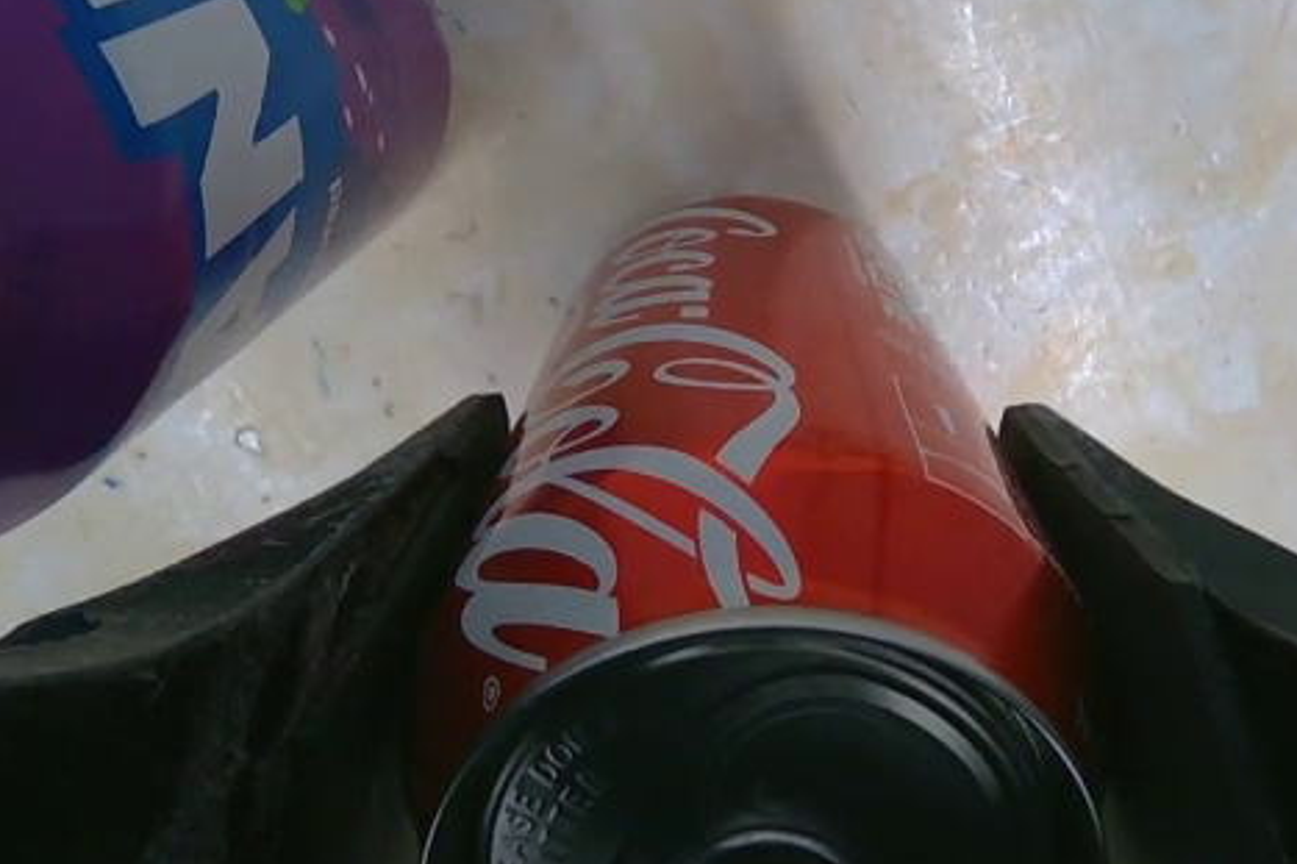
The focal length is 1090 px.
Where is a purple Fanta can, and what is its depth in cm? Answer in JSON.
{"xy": [179, 59], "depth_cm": 8.5}
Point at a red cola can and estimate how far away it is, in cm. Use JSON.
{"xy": [754, 690], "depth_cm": 7.9}
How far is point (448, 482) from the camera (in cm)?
12.2
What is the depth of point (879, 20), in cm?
17.8
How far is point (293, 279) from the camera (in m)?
0.115
